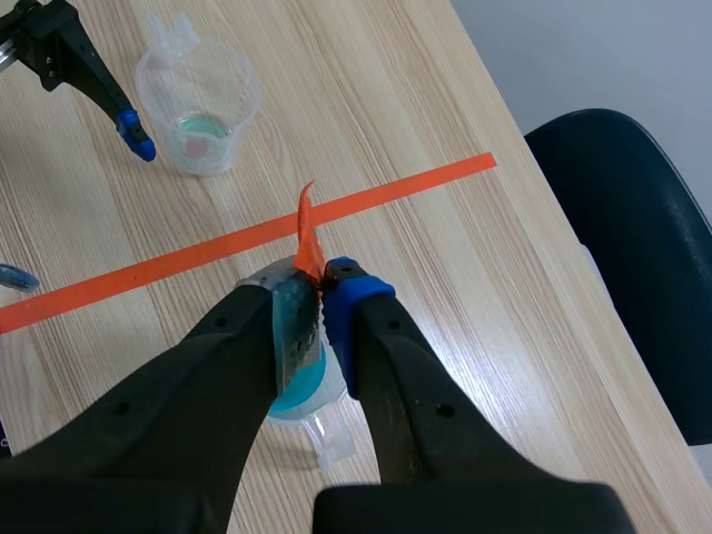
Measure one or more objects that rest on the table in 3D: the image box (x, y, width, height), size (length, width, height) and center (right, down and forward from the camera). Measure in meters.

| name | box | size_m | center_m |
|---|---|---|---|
| clear plastic cup | [135, 12, 125, 164] | [0.178, 0.096, 0.084] | [-0.142, -0.177, 0.394] |

